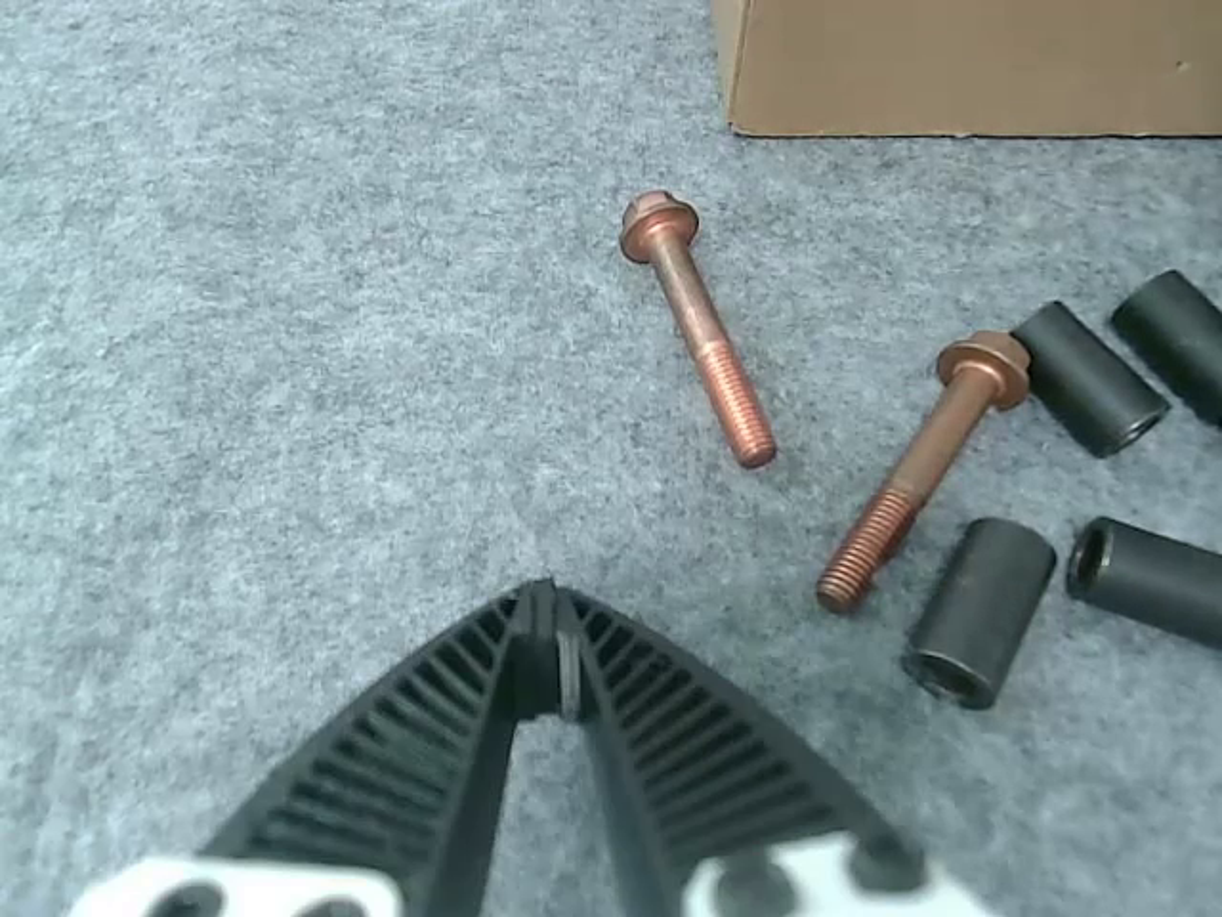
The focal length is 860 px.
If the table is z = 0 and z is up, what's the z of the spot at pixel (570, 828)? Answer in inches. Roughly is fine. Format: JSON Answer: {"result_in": 0}
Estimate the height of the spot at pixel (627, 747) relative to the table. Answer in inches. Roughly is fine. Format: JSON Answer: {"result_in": 3}
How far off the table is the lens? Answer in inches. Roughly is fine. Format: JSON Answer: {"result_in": 7}
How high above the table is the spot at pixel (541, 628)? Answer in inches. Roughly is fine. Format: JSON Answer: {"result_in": 2}
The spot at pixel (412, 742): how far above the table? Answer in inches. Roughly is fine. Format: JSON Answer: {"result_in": 3}
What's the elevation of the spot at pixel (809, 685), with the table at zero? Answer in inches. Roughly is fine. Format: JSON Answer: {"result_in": 0}
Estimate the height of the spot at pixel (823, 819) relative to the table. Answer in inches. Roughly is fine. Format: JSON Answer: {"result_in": 3}
